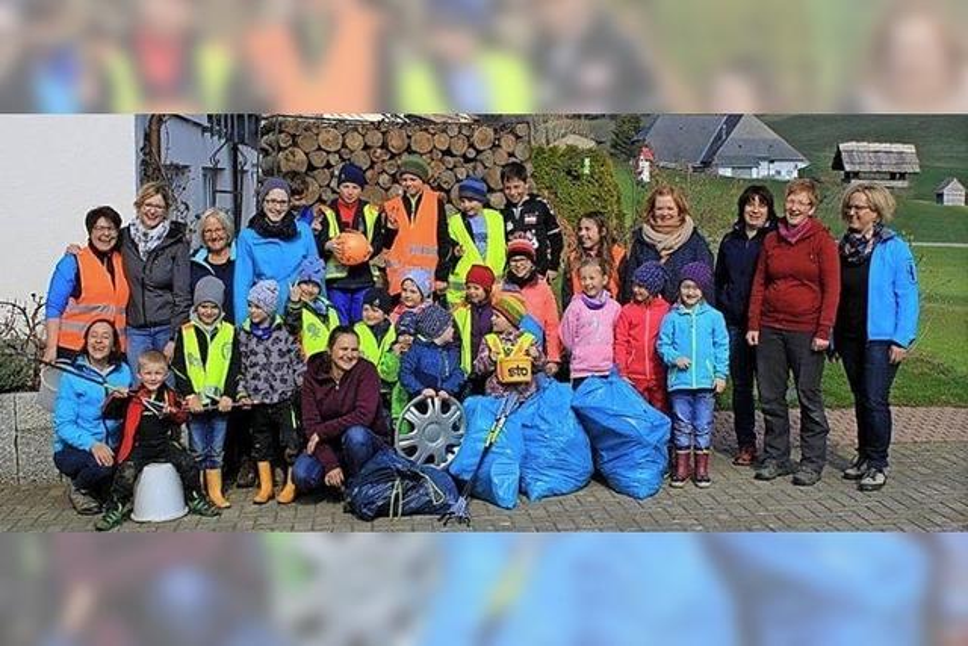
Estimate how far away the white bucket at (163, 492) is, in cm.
438.3
